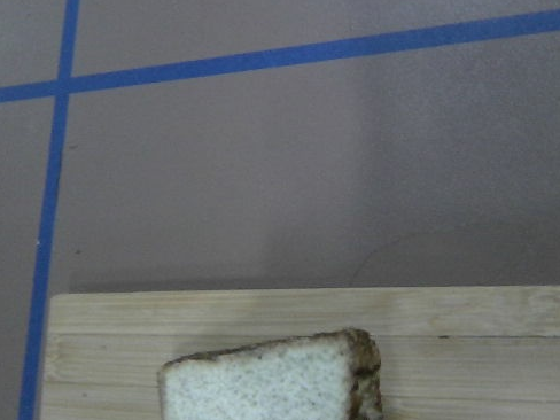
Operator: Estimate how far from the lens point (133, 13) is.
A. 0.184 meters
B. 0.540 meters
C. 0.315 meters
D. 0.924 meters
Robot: C. 0.315 meters
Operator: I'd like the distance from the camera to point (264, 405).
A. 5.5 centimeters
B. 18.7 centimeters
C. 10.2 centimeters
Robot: B. 18.7 centimeters
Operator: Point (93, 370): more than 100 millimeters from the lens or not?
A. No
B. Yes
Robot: B. Yes
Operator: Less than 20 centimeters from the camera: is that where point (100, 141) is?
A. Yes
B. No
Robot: B. No
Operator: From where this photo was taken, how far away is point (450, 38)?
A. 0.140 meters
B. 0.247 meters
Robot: B. 0.247 meters
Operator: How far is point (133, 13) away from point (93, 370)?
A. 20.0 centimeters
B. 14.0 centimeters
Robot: A. 20.0 centimeters
